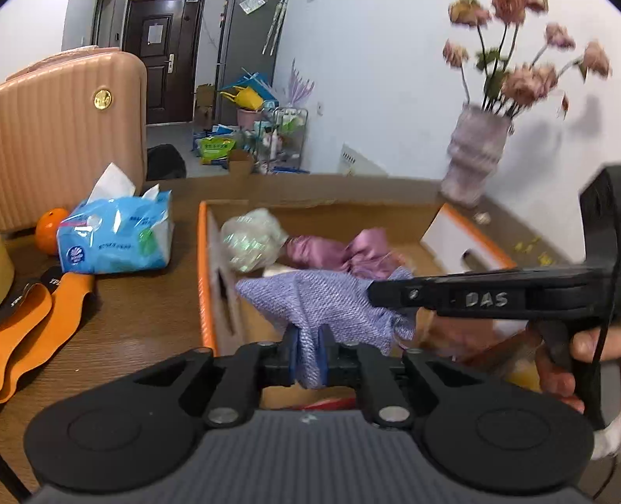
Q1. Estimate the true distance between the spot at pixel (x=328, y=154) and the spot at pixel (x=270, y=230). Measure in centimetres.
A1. 155.0 cm.

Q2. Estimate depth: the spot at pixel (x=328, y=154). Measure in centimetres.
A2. 171.5 cm.

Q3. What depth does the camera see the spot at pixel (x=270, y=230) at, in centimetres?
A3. 28.4 cm.

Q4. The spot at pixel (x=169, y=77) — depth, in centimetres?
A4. 340.8 cm.

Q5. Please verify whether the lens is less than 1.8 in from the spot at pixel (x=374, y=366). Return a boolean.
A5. False

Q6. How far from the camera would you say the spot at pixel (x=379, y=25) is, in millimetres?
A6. 1079 mm.

